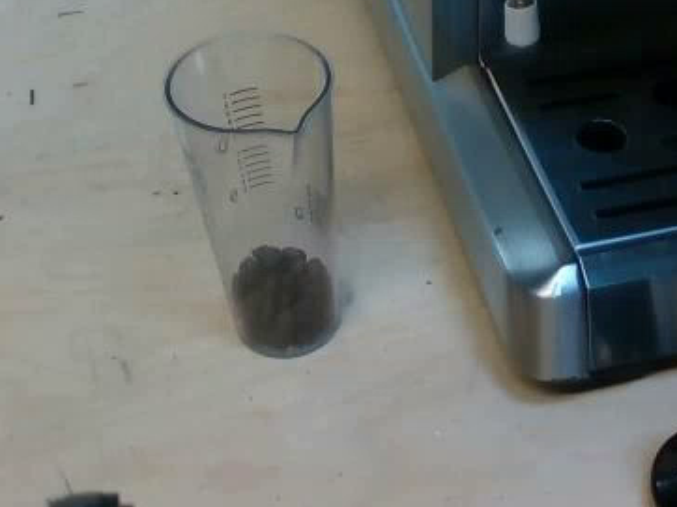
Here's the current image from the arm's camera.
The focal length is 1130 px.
**What depth does the camera see the espresso machine at (543, 275) at? Give it in millimetres. No need to be exact.**
375 mm.

**what depth is the point at (8, 390) at
Give it in millimetres. No need to be exact.**
426 mm.

**Depth of the point at (444, 487) from the viewer? Give it in millimetres. No need to be exact.**
382 mm.

**What depth would a depth sensor at the camera report for the point at (307, 68)? Give it in millimetres. No need to be exact.**
371 mm.

**What is the Euclidean distance between the point at (8, 390) and the espresso machine at (543, 275)? Give it in millimetres. No need to be exact.**
201 mm.

**which is nearer, the point at (676, 260) or the point at (19, 373)**
The point at (676, 260).

